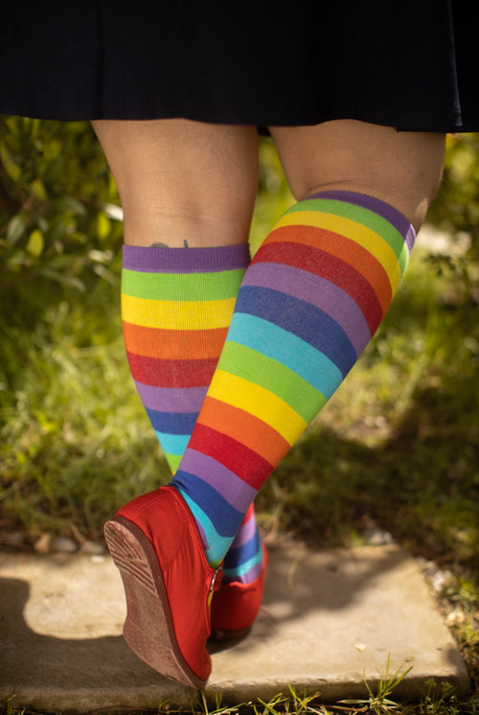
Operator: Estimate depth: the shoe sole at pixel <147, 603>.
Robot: 93.1 cm
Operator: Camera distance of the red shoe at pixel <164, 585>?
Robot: 91.2 cm
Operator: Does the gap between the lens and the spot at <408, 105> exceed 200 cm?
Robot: no
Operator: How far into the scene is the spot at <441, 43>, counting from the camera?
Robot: 86.6 cm
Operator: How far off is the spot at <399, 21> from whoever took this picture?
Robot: 86.4 cm
